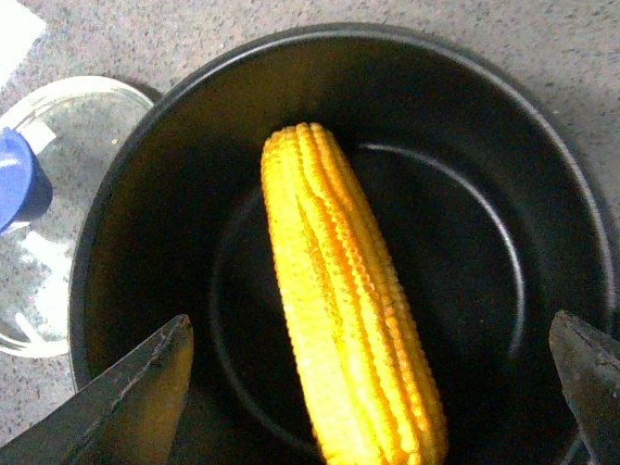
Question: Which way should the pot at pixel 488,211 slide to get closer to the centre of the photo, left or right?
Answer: left

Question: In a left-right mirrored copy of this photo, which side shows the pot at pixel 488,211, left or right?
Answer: left

